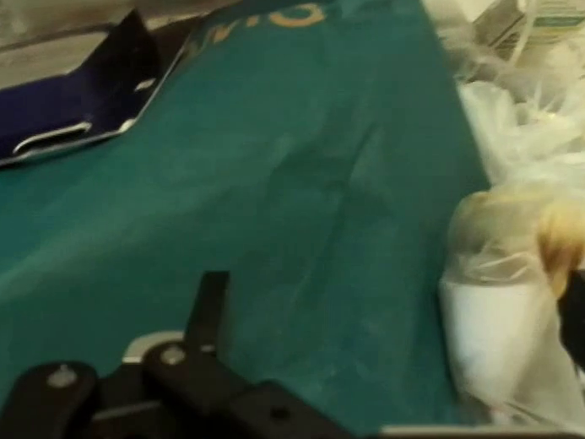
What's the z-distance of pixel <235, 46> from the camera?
About 9.1in.
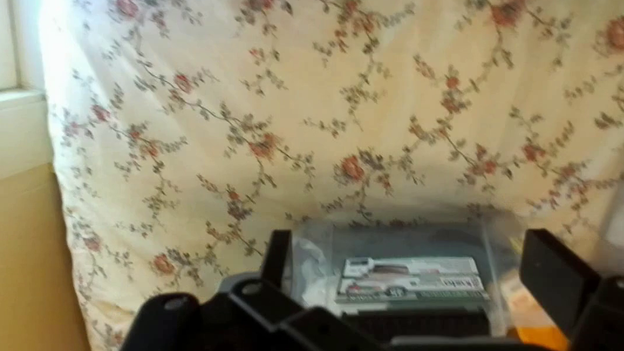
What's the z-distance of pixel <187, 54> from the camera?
About 21.1in.
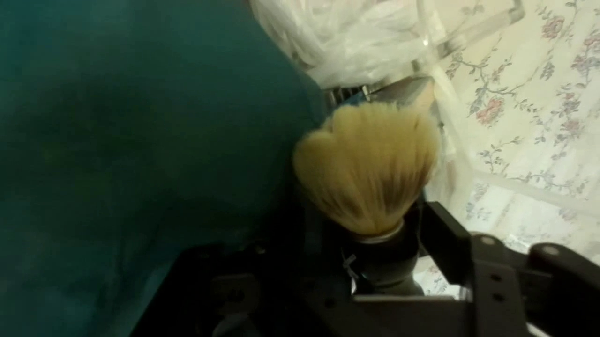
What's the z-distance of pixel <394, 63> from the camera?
About 6.5in.
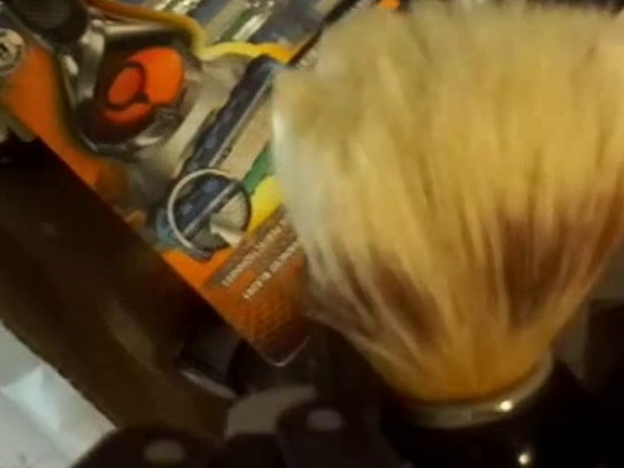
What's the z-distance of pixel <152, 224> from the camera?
About 12.2in.
